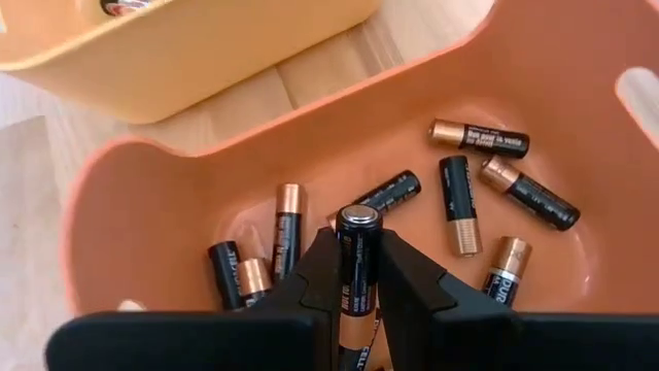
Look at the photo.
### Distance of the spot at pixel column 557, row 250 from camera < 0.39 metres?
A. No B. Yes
B. Yes

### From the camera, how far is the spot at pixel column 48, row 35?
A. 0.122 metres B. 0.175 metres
B. 0.175 metres

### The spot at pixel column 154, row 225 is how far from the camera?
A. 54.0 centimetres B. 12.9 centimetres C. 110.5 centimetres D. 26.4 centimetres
B. 12.9 centimetres

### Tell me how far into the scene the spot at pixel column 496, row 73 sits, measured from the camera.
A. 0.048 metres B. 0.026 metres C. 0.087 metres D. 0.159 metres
D. 0.159 metres

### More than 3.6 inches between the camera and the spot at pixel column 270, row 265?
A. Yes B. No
A. Yes

